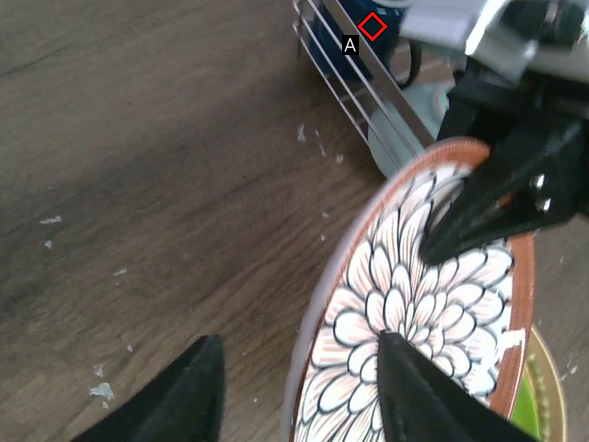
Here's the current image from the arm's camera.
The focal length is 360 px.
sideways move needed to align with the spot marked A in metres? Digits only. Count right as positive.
+0.061

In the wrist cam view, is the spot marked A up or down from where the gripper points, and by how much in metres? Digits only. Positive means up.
+0.096

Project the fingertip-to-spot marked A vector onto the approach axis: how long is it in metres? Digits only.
0.271

